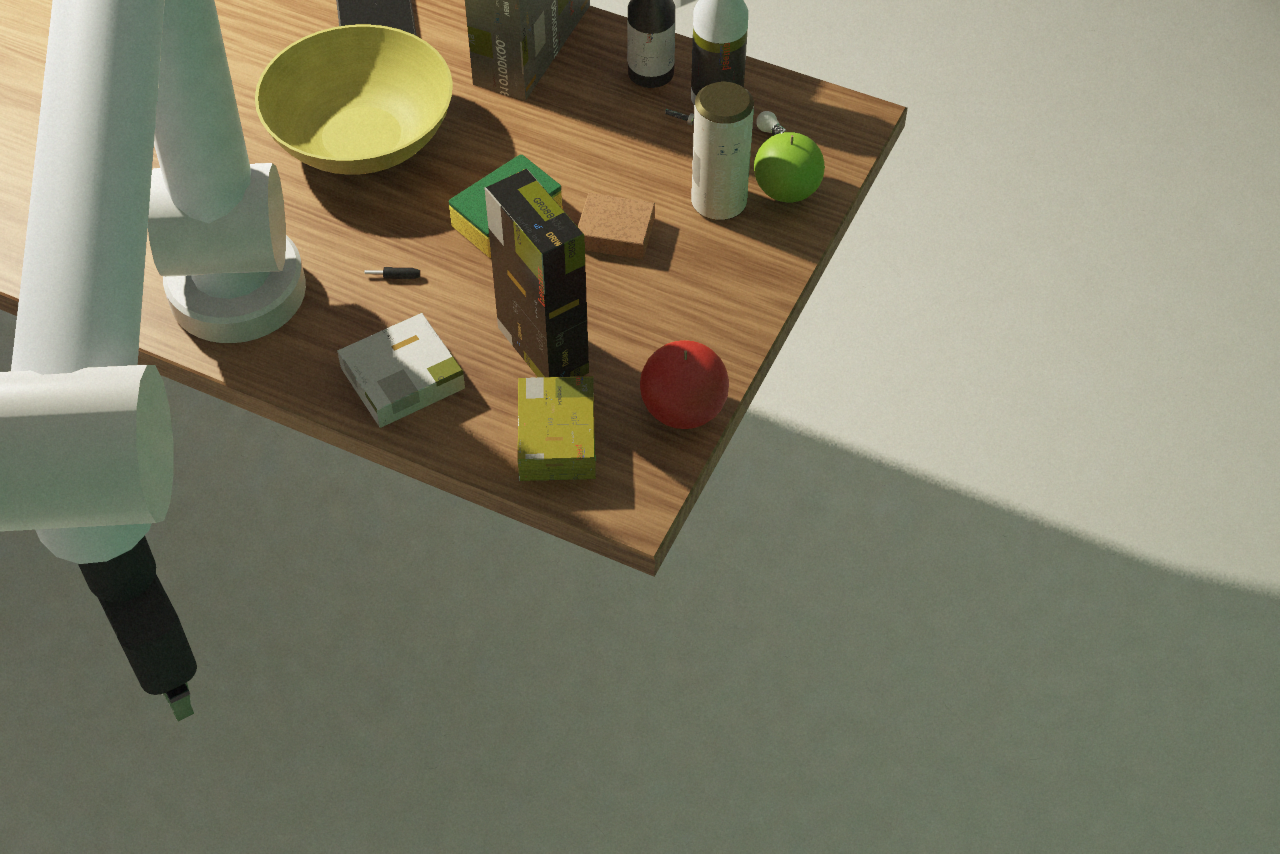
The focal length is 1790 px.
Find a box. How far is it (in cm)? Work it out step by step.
Pixel: (538, 276)
Opposite edges: (530, 173), (550, 376)
Span in the image = sqrt((550 - 530)**2 + (376 - 173)**2) = 204 px
Actual span ~ 18.0 cm
Distance = focal length * actual span / span in the image = 1790 * 18.0 / 204 = 157.9 cm
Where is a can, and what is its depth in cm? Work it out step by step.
Pixel: (721, 150)
Opposite edges: (693, 149), (749, 153)
Span in the image = sqrt((749 - 693)**2 + (153 - 149)**2) = 56 px
Actual span ~ 5.1 cm
Distance = focal length * actual span / span in the image = 1790 * 5.1 / 56 = 163.0 cm
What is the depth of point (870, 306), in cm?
265.3
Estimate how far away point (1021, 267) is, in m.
2.699
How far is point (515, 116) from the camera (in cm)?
178.0
